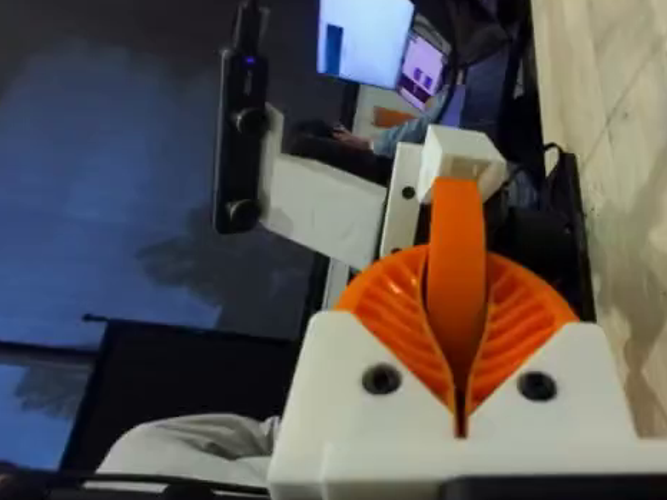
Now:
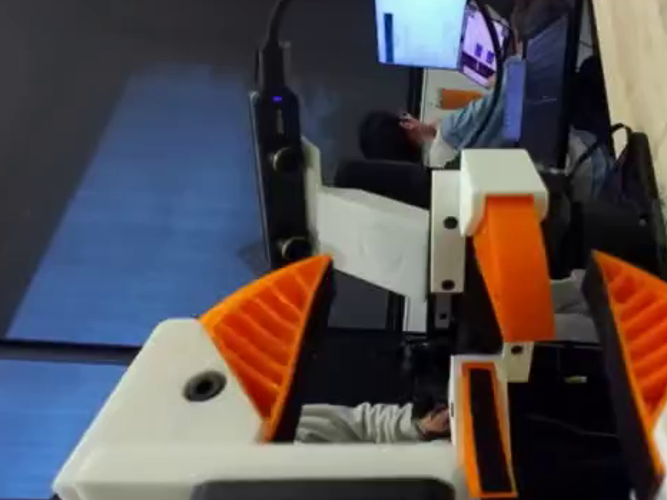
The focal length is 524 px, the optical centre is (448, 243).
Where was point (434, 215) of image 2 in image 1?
[393, 186]
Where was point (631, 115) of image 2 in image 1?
[563, 136]
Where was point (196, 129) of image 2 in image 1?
[109, 115]
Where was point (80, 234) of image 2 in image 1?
out of view
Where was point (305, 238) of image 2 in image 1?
[255, 203]
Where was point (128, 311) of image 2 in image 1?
[1, 304]
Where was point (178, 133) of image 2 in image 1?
[86, 117]
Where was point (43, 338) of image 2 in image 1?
out of view
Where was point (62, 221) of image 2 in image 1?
out of view
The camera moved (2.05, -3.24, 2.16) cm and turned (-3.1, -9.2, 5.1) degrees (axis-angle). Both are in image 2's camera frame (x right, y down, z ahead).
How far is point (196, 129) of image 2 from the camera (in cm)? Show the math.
Match in image 1: (109, 115)
Lens distortion: small
With the camera's turn undone = (109, 115) rotated by (3.1, 9.2, -5.1) degrees = (204, 122)
Shift in x = 204 - 196 = 8 px, too small to triangulate
Estimated depth ≈ 222.0 cm
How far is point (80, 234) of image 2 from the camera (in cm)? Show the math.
Match in image 1: out of view, so can't triangulate
Estimated depth ≈ 209.1 cm
